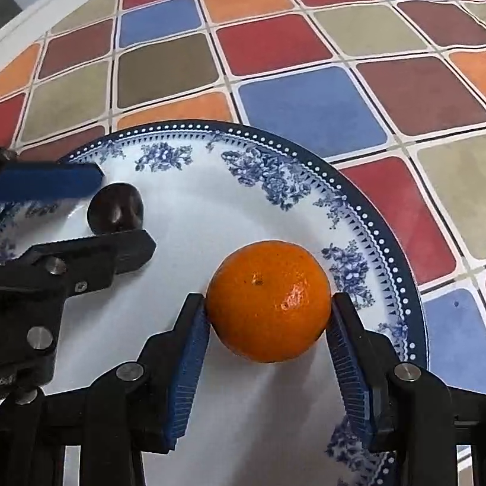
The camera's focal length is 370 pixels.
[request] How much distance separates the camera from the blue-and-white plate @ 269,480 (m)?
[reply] 0.104 metres, roughly.
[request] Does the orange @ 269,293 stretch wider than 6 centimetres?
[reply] Nope
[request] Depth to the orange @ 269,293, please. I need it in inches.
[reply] About 4.0 inches.
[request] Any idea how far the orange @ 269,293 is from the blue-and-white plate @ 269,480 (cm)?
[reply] Best guess: 7.4 centimetres.
